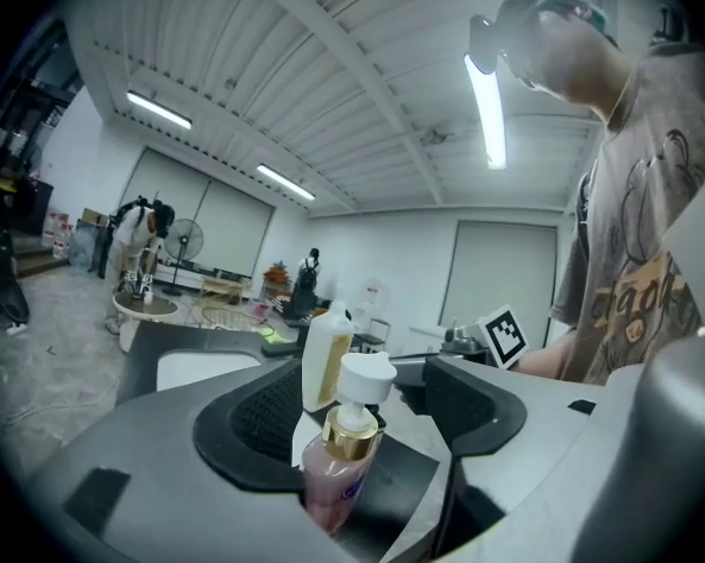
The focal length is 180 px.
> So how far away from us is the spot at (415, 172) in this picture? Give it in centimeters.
About 240.4 centimeters.
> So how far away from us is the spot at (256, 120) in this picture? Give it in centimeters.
About 190.2 centimeters.
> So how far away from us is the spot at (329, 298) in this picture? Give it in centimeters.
About 397.6 centimeters.
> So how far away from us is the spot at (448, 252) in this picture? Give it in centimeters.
About 272.7 centimeters.
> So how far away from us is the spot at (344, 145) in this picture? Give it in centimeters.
About 221.4 centimeters.
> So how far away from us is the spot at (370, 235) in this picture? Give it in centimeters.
About 368.6 centimeters.
